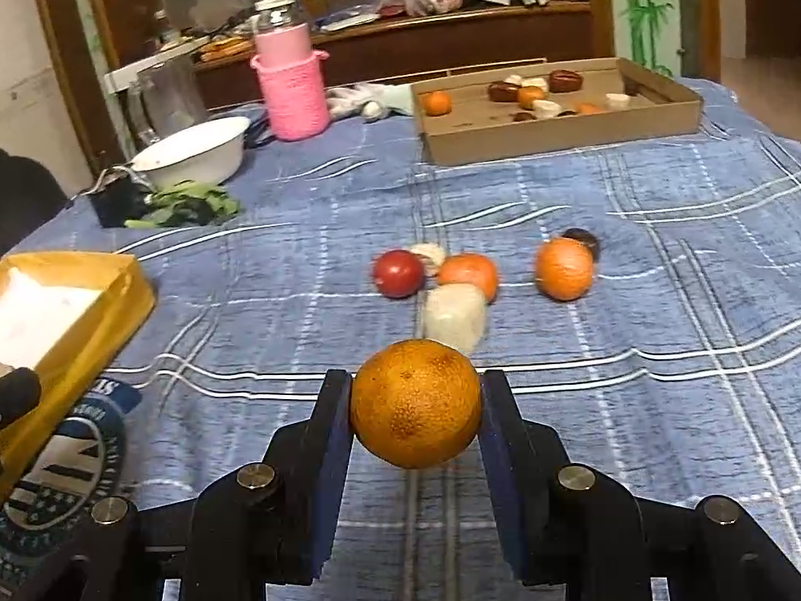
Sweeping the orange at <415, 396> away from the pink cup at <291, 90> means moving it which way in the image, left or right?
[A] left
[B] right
[B]
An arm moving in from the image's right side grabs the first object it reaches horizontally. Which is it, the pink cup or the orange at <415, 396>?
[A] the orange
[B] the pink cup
[A]
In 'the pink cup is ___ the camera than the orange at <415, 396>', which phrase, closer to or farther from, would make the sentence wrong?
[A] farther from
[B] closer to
[B]
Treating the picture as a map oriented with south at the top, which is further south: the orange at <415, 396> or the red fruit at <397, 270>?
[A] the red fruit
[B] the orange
[A]
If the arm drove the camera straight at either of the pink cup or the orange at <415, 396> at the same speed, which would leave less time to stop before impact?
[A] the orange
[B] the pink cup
[A]
